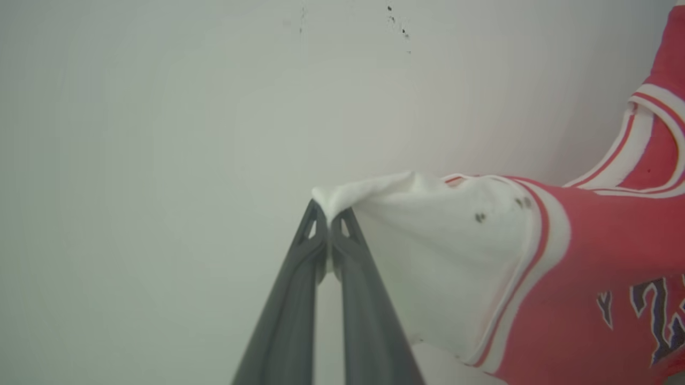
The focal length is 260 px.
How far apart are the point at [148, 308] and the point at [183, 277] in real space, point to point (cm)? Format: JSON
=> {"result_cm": 4.5}
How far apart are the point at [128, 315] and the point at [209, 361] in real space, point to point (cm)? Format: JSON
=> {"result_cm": 10.3}
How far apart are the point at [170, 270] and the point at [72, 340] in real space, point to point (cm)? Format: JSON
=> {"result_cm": 12.7}
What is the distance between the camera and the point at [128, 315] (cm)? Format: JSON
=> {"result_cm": 27.7}
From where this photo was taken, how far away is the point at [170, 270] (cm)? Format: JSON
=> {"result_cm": 31.0}
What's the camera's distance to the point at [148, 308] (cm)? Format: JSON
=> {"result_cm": 27.8}
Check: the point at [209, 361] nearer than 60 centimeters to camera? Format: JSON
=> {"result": true}
